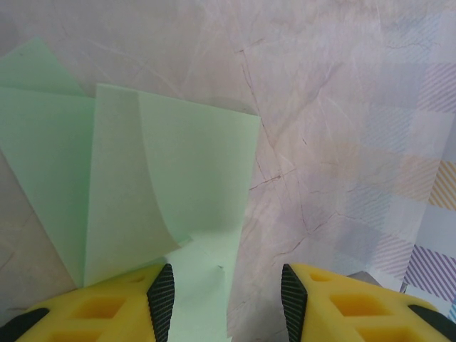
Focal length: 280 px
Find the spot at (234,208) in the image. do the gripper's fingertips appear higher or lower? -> Lower.
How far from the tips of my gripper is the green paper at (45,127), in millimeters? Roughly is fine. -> 68 mm.
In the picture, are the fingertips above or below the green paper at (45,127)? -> Below.
